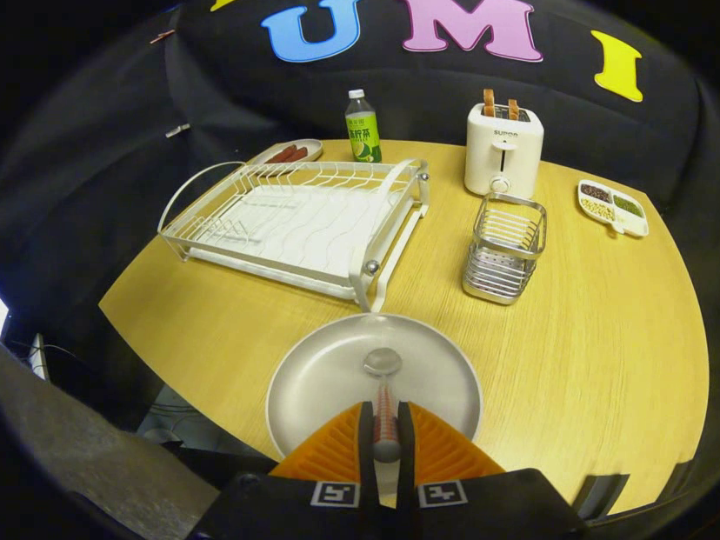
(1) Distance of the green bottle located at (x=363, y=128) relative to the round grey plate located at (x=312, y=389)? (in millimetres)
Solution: My estimate is 493 mm.
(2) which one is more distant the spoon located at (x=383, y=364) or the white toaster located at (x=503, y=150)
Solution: The white toaster, I'd say.
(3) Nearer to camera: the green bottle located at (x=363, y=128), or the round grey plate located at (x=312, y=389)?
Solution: Closer: the round grey plate
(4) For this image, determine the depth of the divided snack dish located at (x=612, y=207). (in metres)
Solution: Somewhere near 0.346 m.
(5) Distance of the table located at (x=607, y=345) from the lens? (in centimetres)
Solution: Somewhere near 20.5 cm.
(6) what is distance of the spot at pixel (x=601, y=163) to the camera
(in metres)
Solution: Somewhere near 0.514 m.
